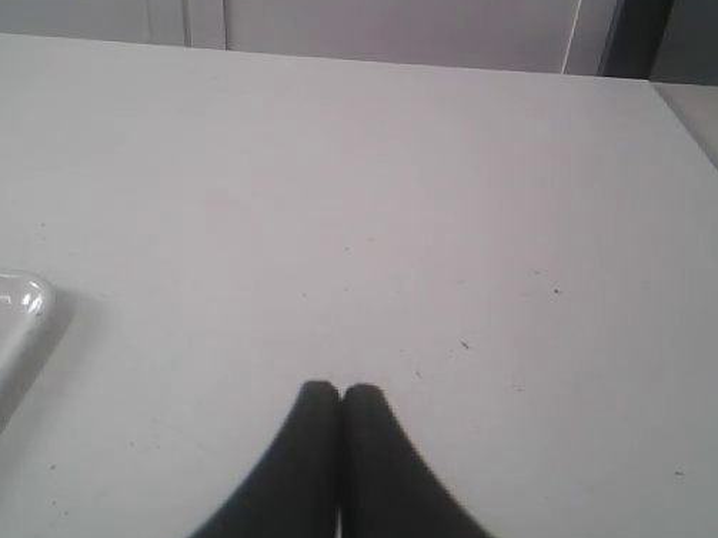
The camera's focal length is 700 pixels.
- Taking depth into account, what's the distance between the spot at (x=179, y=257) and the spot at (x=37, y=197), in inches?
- ~4.8 inches
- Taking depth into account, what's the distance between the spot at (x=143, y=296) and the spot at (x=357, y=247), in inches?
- ~5.2 inches
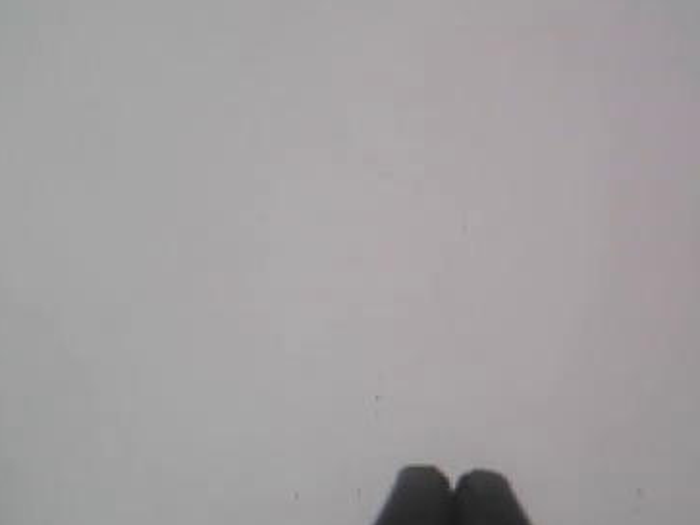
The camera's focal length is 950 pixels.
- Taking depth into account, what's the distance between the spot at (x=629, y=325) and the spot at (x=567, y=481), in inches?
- ~3.4 inches
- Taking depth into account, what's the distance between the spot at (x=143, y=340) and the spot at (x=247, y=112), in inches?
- ~5.1 inches
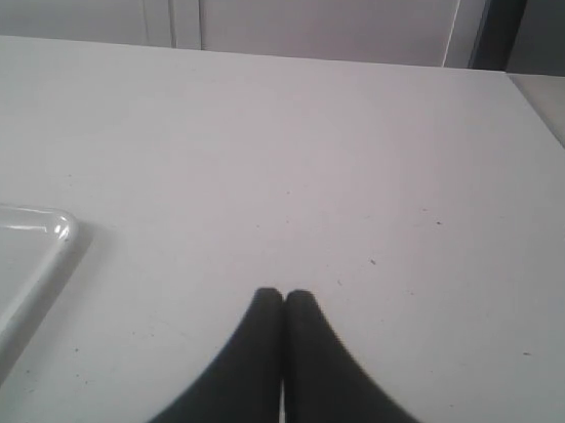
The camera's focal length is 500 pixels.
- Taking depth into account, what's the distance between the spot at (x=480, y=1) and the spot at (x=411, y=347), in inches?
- ~38.1 inches
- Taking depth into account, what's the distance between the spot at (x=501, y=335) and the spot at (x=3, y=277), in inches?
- ~13.0 inches
